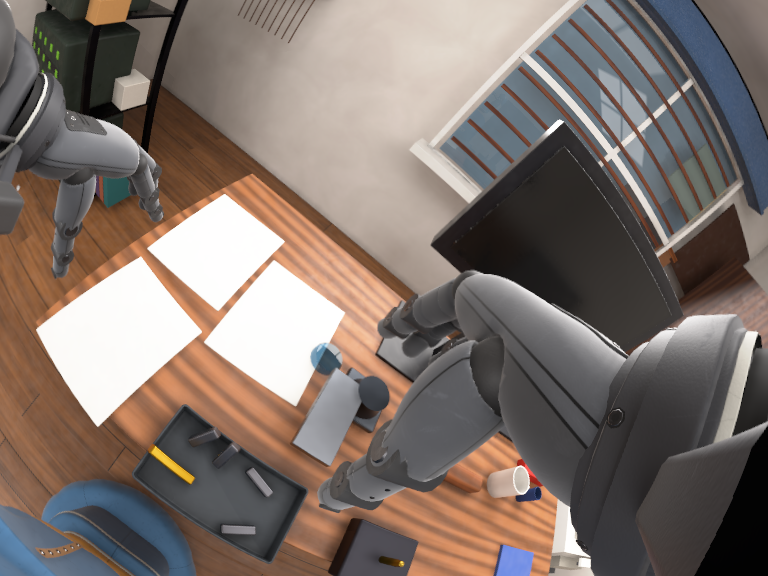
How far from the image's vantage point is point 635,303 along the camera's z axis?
523 mm

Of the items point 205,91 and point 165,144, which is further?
point 205,91

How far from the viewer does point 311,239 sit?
84.5cm

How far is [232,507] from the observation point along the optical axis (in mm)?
383

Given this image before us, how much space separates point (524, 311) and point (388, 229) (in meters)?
1.968

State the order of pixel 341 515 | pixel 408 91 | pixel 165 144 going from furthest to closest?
pixel 165 144 > pixel 408 91 > pixel 341 515

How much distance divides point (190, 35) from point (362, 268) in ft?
7.969

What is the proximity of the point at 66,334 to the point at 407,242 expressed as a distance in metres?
1.871

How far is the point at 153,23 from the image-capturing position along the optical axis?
1.295 meters

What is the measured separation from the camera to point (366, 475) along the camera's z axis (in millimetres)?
101

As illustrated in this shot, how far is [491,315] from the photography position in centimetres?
9.4

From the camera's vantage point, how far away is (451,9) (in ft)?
3.606

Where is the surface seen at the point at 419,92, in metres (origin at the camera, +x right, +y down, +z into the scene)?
(0.191, -1.054, 1.437)

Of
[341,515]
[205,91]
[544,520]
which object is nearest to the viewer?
[341,515]

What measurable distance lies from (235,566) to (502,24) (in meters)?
2.640

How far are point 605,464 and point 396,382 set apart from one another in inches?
29.09

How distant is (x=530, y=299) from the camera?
0.091m

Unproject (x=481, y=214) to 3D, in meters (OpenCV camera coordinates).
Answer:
(0.184, -0.138, 0.554)

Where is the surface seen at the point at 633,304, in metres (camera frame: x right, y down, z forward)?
(0.547, 0.036, 0.526)

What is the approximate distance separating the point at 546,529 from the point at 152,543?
1.273 metres

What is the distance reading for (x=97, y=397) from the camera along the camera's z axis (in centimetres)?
33.5

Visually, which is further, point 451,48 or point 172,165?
point 172,165

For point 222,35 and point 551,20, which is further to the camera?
point 222,35
